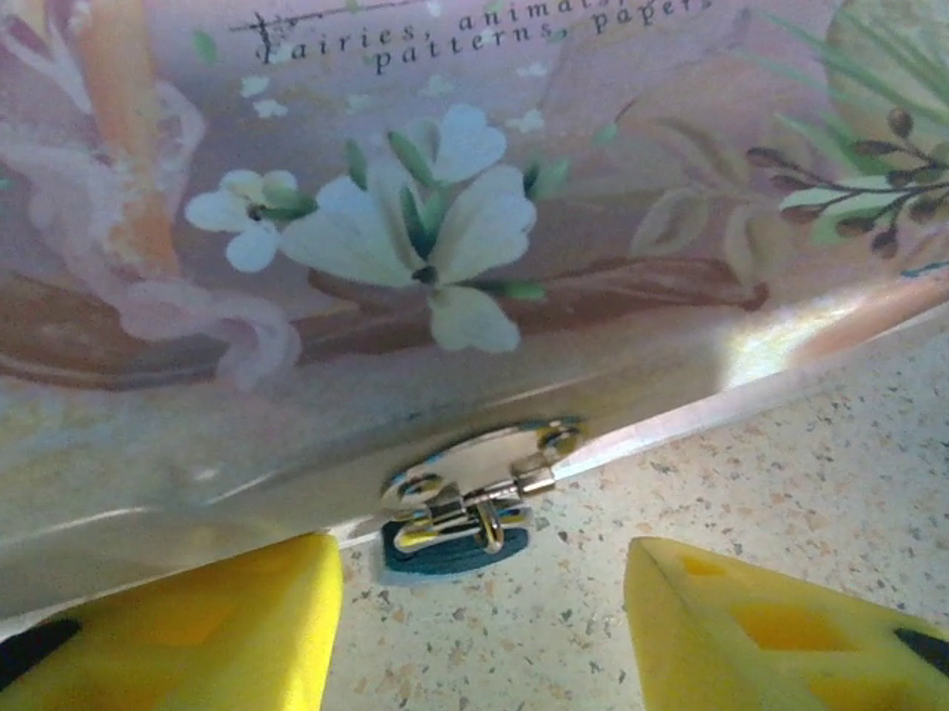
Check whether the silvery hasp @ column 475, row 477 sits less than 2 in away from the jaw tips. Yes
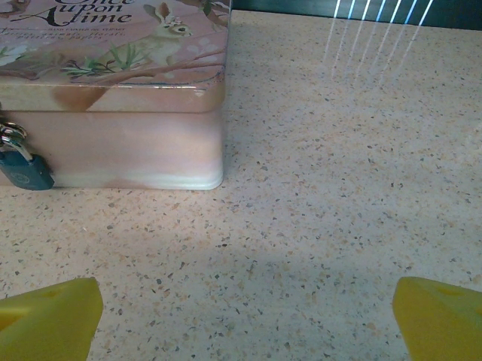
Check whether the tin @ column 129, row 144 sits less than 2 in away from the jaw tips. No
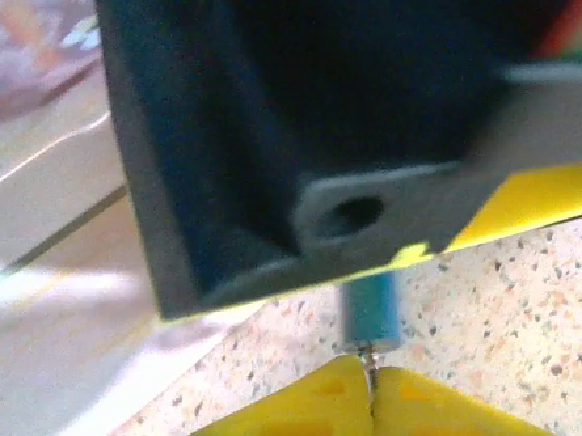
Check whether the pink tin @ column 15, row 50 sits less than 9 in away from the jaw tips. Yes
